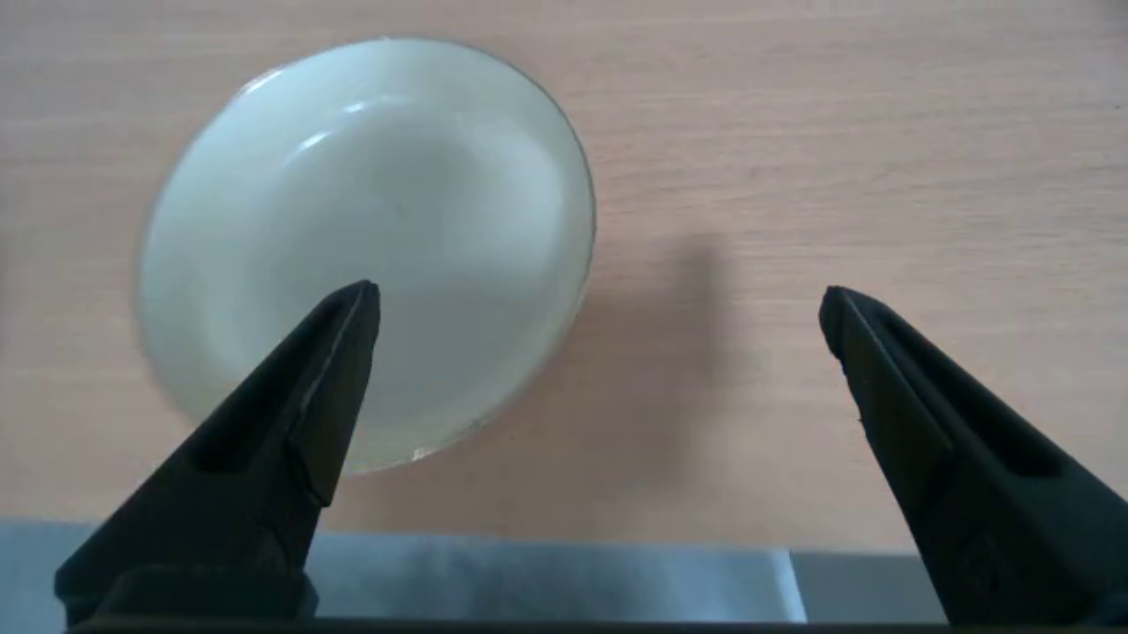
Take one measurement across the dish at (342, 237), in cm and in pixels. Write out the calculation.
True size: about 12.8 cm
Endpoints: (170, 176), (572, 320)
Size in pixels = sqrt((572 - 170)^2 + (320 - 176)^2) = 427 px
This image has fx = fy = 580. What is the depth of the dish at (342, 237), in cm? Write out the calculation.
Distance = focal length * true size / size in pixels = 580 * 12.8 / 427 = 17.4 cm
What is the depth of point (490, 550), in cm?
15.2
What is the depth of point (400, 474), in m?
0.159
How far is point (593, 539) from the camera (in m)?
0.150
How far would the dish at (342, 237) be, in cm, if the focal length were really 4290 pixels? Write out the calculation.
Distance = focal length * true size / size in pixels = 4290 * 12.8 / 427 = 128.6 cm
